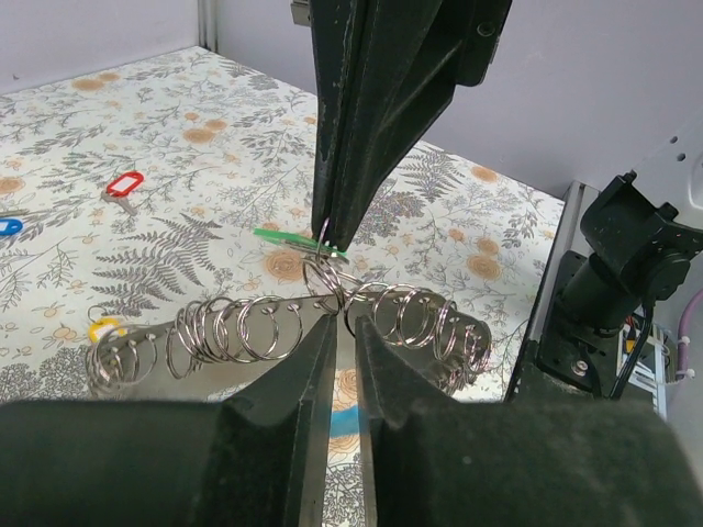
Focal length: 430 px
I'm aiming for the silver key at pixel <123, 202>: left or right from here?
Left.
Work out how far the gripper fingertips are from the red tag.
42.2 cm.
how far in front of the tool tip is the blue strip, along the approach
3.5 cm.
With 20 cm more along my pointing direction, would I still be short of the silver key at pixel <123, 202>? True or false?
True.
